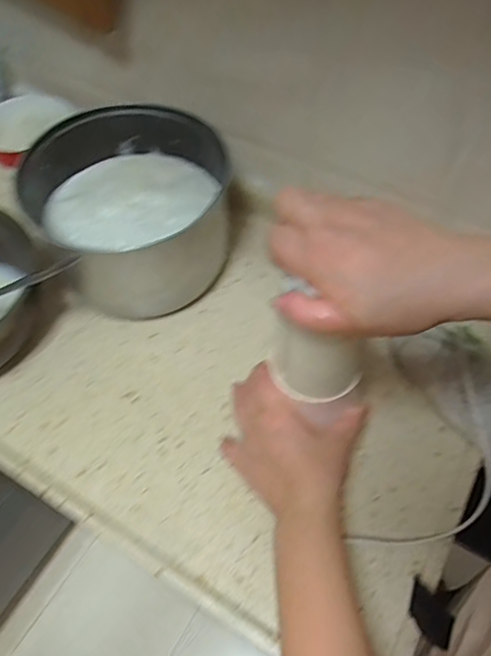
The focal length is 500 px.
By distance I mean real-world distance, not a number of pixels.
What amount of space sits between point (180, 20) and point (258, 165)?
0.186m

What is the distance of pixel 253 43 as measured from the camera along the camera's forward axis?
55.4 cm

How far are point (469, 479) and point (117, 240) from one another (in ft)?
1.426

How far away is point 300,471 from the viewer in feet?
1.247

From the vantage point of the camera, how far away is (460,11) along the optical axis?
38.7cm

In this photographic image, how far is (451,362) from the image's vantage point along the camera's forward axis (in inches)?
20.19

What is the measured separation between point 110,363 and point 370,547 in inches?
13.10

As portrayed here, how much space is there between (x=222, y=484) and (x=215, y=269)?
0.254 m

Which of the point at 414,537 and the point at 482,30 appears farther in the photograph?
the point at 414,537

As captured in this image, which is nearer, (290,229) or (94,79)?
(290,229)

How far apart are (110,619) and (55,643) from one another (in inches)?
6.02

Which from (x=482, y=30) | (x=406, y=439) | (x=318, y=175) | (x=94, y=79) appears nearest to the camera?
(x=482, y=30)

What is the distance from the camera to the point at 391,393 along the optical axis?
1.763 feet

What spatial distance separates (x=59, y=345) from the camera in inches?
23.07

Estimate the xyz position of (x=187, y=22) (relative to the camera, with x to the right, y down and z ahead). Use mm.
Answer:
(-68, -355, 581)

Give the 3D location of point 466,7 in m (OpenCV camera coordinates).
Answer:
(0.170, -0.246, 0.383)

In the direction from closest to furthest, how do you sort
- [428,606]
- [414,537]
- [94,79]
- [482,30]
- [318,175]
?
[482,30] < [414,537] < [318,175] < [94,79] < [428,606]

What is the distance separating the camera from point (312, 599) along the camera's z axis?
0.324 m

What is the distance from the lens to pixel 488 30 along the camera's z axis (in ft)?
1.263

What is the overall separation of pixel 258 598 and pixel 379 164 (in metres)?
0.447

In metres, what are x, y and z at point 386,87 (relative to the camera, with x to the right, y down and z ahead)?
(0.136, -0.230, 0.478)

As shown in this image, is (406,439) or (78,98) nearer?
(406,439)

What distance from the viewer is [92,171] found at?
62.0 centimetres
